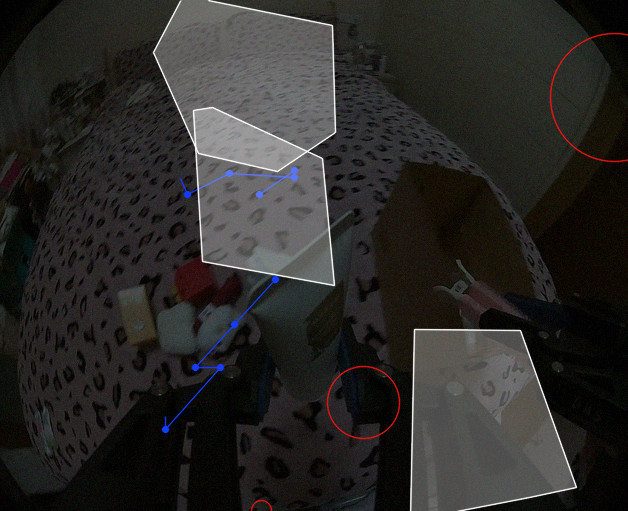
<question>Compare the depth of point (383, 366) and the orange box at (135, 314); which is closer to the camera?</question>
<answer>Point (383, 366)</answer>
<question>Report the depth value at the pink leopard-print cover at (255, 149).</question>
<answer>50.6 centimetres</answer>
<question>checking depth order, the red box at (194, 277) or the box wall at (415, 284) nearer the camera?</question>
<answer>The box wall</answer>
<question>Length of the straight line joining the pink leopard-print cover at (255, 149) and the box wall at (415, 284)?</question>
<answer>45.3 centimetres</answer>
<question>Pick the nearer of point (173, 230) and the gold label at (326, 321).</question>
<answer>The gold label at (326, 321)</answer>
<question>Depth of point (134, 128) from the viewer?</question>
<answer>63.5 centimetres</answer>
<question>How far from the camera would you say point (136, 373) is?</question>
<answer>27.5 centimetres</answer>
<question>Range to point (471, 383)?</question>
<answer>28.6 centimetres</answer>
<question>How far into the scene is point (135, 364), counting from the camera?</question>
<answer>28.1 centimetres</answer>
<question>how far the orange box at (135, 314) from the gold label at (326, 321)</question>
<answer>32.8 centimetres</answer>
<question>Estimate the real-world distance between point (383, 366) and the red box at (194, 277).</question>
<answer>30.0 centimetres</answer>
